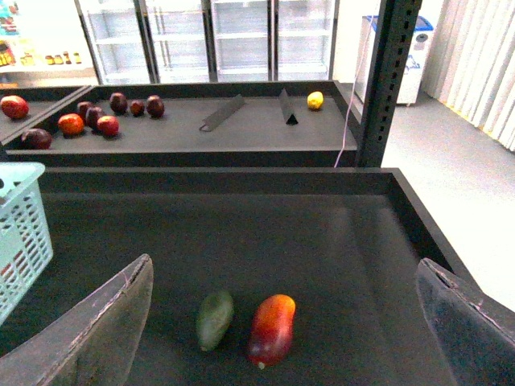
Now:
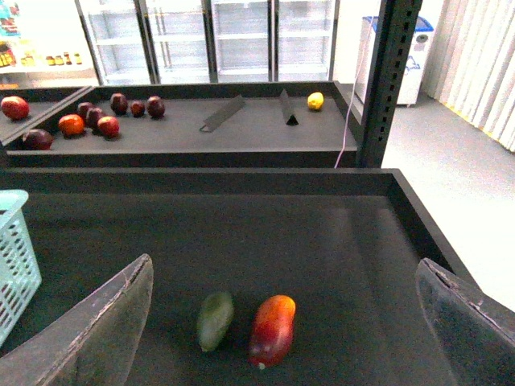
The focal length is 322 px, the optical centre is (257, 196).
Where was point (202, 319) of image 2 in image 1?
[202, 318]
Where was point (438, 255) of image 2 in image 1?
[438, 255]
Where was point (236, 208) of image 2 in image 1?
[236, 208]
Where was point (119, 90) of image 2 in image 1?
[118, 89]
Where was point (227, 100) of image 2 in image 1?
[226, 99]
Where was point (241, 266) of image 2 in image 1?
[240, 265]
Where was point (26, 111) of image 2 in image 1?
[26, 110]
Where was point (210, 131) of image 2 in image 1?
[209, 130]
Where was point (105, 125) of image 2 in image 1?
[105, 125]
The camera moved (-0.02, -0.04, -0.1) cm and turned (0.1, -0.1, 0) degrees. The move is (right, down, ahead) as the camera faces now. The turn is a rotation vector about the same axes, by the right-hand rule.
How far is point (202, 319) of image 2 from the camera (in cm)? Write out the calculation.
Same point in image 1: (202, 318)
Lens distortion: small
Without the rotation = (202, 318) rotated by (-0.1, 0.1, 0) degrees = (203, 319)
Parallax in x = 203 - 202 = 1 px, too small to triangulate
Depth by eye ≈ 49.3 cm
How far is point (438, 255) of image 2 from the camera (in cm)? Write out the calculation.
Same point in image 1: (438, 255)
Lens distortion: small
Without the rotation = (438, 255) rotated by (-0.1, 0.1, 0) degrees = (439, 256)
Parallax in x = 439 - 438 = 1 px, too small to triangulate
Depth by eye ≈ 58.8 cm
